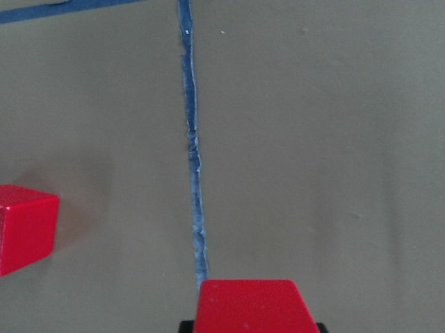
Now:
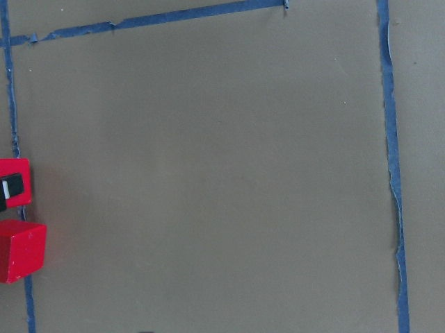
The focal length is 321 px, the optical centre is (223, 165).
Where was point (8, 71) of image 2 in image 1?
[185, 33]
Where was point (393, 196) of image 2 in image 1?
out of view
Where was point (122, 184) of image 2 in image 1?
[380, 220]
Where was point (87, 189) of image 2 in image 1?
[315, 224]
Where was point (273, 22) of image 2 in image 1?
out of view
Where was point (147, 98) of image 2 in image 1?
[434, 78]
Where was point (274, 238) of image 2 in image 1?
out of view
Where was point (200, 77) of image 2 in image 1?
out of view
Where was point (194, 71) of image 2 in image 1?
out of view
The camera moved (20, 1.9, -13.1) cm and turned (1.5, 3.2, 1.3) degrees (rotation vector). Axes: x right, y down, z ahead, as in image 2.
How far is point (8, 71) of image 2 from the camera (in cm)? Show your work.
Same point in image 1: (185, 33)
Lens distortion: small
With the camera's turn undone = (185, 33) rotated by (-1.5, -3.2, -1.3) degrees = (164, 43)
Parallax in x = 164 - 8 = 156 px
Pixels from centre = 164 - 223 = -59 px
Depth = (focal length * move right - pixels from centre * move ahead) / parallax = (321 * 20 - (-59) * (-13.1)) / 156 = (6420 - 772.9) / 156 = 5647.1 / 156 = 36.2 cm
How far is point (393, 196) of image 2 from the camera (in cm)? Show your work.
Same point in image 1: out of view, so can't triangulate
Depth by eye ≈ 30.9 cm
